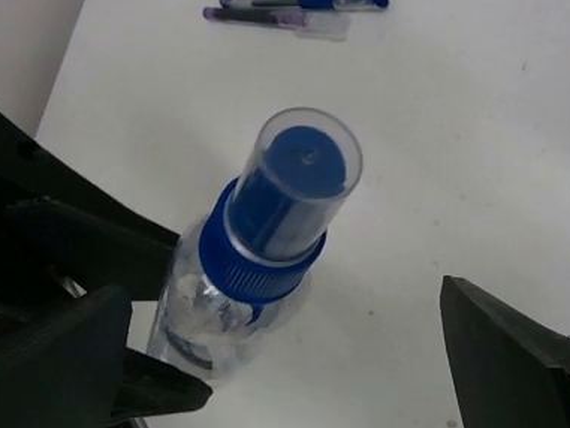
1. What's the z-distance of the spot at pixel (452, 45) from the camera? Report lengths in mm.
I'd estimate 298 mm.
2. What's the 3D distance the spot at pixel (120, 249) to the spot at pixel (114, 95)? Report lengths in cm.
Roughly 38.4 cm in a straight line.
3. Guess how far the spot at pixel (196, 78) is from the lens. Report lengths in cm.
I'd say 45.2 cm.
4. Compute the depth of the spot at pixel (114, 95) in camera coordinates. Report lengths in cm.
It's 53.9 cm away.
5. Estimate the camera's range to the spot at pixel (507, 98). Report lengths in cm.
Close to 27.5 cm.
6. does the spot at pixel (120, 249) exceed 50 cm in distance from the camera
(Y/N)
N
